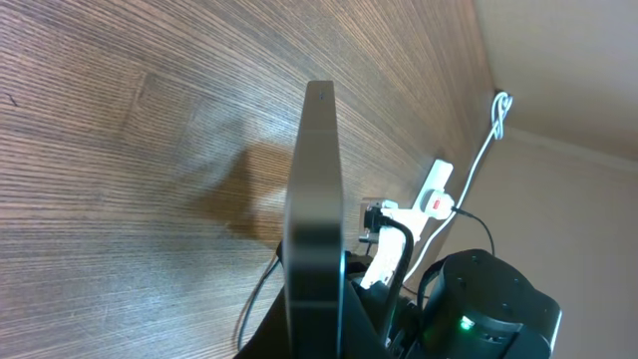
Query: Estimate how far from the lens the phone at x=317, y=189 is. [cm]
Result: Depth: 5.9 cm.
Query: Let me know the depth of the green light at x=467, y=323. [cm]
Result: It's roughly 18.8 cm from the lens.
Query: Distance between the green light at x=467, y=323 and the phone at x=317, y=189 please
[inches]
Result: 6.9 in
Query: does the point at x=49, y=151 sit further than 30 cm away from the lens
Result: No
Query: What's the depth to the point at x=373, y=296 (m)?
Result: It's 0.259 m away.
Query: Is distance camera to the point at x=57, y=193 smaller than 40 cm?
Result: Yes
